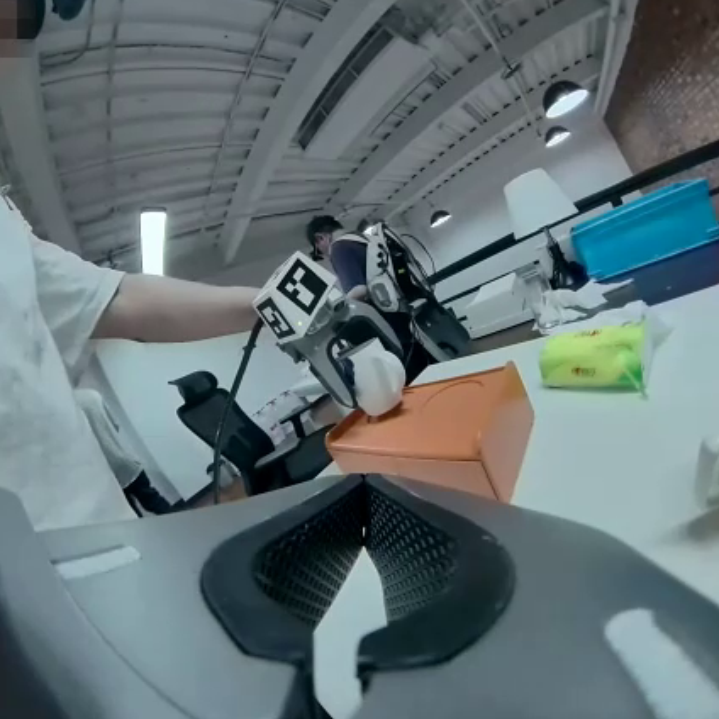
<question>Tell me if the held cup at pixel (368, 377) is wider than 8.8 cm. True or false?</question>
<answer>false</answer>
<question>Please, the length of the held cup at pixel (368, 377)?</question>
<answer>9.5 cm</answer>
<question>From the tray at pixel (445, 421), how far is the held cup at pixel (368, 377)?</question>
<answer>10.9 cm</answer>
